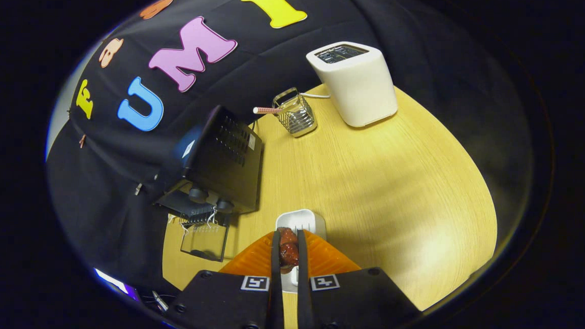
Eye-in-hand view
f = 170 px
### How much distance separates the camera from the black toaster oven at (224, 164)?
312 mm

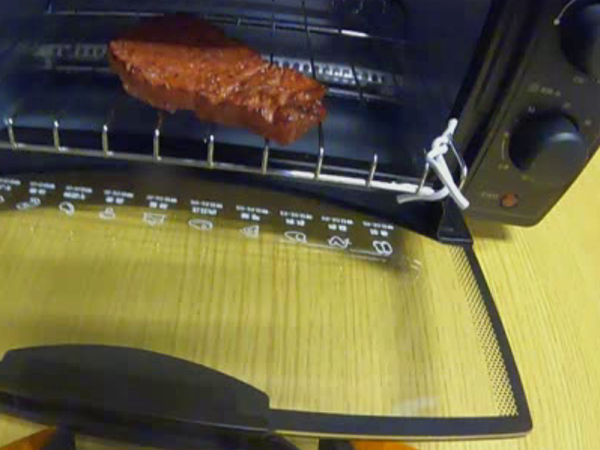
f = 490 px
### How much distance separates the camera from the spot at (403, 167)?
222 mm

